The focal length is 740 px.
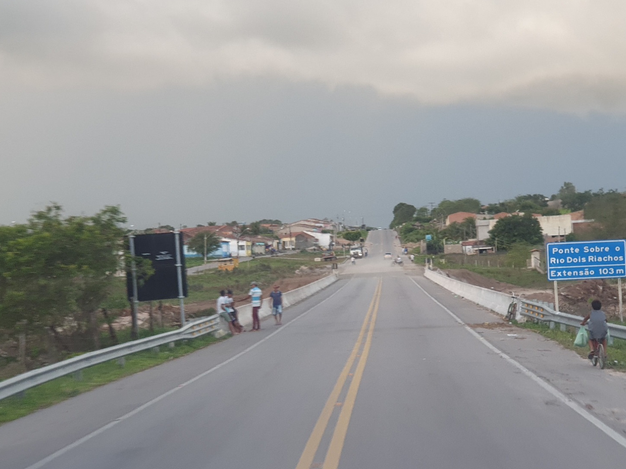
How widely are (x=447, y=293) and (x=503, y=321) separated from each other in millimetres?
21939

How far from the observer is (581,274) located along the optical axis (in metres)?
23.4

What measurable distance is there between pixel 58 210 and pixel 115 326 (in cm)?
2092

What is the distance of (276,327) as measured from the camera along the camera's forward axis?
2905 cm

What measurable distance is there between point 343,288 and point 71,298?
43.8m

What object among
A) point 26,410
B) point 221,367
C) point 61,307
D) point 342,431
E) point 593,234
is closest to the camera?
point 342,431

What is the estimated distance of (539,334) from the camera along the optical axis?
2269cm

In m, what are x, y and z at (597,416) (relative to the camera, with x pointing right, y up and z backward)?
(3.85, -2.47, -10.07)

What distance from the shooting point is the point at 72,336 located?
23.3 meters

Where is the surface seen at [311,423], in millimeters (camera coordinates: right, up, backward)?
(-22, -2542, -9825)

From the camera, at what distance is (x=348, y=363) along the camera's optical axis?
16.4 metres

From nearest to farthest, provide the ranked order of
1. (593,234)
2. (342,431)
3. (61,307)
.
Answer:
(342,431)
(61,307)
(593,234)

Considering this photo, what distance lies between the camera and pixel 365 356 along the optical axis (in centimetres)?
1777

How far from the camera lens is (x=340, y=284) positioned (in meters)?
70.9

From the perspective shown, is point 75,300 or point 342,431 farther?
point 75,300

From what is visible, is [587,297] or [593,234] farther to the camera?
[593,234]

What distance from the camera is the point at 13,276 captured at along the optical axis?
19473 millimetres

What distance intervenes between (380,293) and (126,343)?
113 ft

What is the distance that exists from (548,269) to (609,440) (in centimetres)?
1604

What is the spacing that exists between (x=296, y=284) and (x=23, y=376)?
58452 millimetres

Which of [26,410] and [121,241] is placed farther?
[121,241]

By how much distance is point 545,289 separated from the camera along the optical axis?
63.8m

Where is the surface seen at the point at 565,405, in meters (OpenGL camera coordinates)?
(3.70, -2.52, -10.90)
